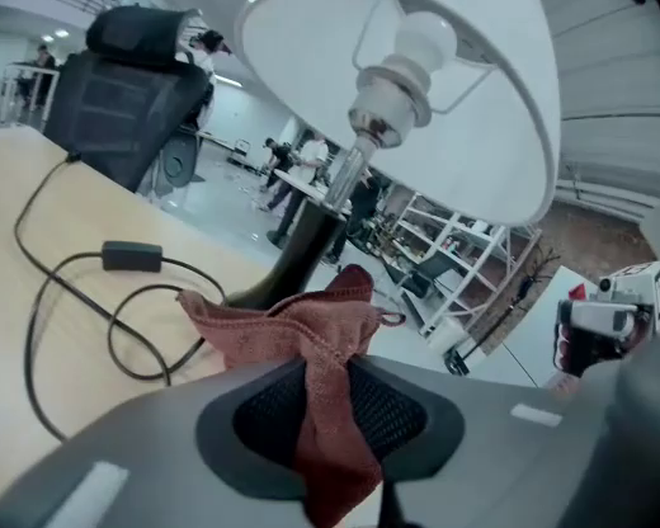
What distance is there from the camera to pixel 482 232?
2.107 m

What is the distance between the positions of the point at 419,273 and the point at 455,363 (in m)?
1.244

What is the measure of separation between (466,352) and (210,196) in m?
3.976

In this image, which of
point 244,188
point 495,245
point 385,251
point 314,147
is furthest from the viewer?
point 385,251

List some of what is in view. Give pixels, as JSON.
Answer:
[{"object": "rust-red terry cloth", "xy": [300, 316]}, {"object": "inline switch", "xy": [123, 254]}]

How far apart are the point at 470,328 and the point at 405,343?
109.4 centimetres

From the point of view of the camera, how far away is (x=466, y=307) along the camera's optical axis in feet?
6.927

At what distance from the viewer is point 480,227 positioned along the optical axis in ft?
6.987

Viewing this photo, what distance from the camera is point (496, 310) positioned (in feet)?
6.306

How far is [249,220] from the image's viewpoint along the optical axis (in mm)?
2342

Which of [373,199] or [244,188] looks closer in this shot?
[373,199]

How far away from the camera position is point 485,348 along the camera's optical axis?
182.4 cm

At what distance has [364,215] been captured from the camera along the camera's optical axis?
2182 mm

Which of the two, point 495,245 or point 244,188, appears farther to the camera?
point 244,188

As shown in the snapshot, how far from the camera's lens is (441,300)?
9.563 feet

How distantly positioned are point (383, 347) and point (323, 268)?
3.775 ft

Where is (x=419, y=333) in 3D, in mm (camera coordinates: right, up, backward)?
(1146, -888, -2258)

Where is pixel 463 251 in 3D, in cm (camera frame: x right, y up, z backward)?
(226.3, 19.7, -286.7)
